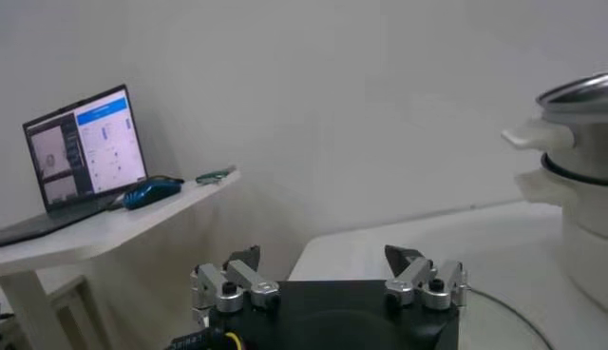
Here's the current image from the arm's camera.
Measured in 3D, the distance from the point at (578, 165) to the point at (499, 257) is 20.9 centimetres.
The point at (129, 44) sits 77.4 centimetres from the camera.
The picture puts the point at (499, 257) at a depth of 46.0 centimetres.
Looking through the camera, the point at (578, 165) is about 29.9 centimetres away.
